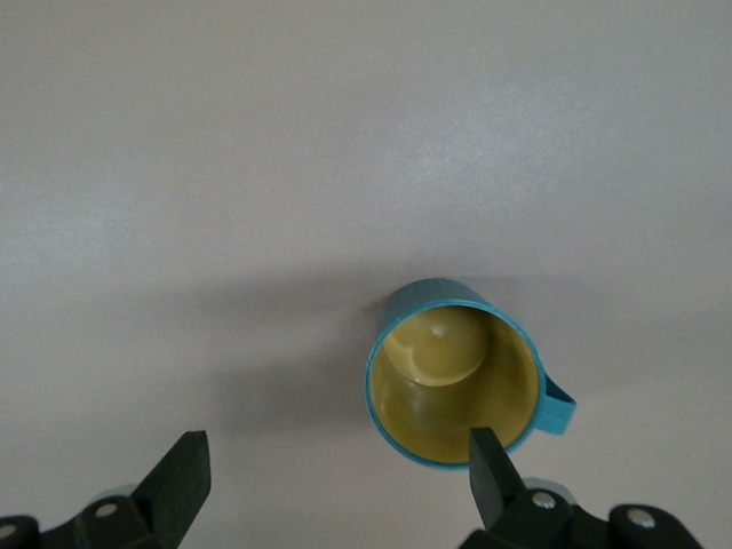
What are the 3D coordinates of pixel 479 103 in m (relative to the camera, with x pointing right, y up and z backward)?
(0.069, 0.108, -0.275)

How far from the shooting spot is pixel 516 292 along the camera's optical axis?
289 millimetres

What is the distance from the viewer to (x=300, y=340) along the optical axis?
1.000 ft

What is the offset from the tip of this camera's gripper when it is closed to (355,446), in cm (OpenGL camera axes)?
(0.1, -6.1, -14.8)

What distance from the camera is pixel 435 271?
0.956ft

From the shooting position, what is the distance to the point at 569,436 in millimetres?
299

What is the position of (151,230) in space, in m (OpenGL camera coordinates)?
(-0.149, 0.032, -0.303)

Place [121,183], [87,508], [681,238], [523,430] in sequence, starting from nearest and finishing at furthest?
[87,508] → [523,430] → [681,238] → [121,183]

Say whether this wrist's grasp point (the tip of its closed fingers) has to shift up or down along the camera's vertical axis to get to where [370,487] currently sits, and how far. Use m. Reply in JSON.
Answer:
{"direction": "down", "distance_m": 0.092}

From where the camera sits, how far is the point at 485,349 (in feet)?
0.943

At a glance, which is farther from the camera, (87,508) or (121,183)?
(121,183)

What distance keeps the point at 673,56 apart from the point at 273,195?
0.259 m

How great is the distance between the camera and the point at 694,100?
0.265 meters

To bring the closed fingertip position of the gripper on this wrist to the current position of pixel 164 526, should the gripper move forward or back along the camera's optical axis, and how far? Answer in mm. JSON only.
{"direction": "back", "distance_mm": 47}

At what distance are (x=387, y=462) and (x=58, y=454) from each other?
0.248 metres

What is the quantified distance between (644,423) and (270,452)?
0.258 meters

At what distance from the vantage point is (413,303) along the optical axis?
21.2 cm

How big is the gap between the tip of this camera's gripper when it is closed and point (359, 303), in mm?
141

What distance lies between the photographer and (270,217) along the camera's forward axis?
29.5cm

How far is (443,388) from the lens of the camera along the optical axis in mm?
289

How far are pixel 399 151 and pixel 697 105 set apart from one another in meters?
0.181

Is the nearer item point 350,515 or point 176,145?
point 176,145

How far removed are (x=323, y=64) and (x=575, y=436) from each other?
0.297 meters

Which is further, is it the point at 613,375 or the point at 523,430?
the point at 613,375

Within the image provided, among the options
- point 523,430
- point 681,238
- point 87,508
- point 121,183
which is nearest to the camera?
point 87,508

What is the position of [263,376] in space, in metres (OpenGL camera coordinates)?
(-0.074, -0.071, -0.310)

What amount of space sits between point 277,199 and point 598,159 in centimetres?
20.6
